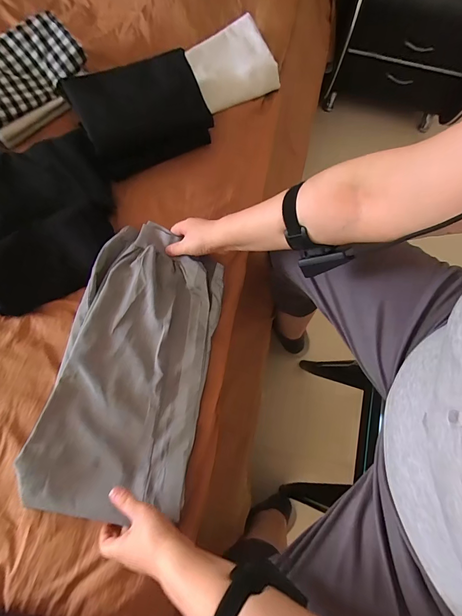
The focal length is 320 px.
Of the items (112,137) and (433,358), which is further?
(112,137)

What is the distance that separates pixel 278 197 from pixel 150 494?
456 millimetres

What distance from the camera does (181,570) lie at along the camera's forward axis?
0.34 m

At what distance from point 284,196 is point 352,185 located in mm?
91

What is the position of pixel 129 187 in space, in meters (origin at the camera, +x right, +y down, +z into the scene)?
(-0.204, -0.242, 0.650)

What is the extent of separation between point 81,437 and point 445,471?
46.9 centimetres

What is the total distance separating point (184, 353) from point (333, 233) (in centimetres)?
30.4

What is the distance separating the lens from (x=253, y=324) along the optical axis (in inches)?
28.69

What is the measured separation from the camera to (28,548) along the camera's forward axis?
45.3cm

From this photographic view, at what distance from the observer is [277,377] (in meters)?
0.97

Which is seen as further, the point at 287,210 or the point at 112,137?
the point at 112,137

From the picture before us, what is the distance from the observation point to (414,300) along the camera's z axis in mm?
453

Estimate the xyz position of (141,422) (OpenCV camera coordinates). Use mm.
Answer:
(-143, 182, 515)

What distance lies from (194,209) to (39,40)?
468mm

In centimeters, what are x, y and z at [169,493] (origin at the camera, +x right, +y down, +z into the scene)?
(-9.1, 27.5, 47.7)

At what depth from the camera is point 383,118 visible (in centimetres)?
136.9

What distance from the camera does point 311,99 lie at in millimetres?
1297

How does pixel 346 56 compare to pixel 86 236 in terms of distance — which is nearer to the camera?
pixel 86 236

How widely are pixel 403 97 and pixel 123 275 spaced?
1.37 metres

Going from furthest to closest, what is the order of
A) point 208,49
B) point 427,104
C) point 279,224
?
point 427,104
point 208,49
point 279,224

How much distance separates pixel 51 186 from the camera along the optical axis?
1.978 ft

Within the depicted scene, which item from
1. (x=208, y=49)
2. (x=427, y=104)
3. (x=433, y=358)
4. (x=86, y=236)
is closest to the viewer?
(x=433, y=358)

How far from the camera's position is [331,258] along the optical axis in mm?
430
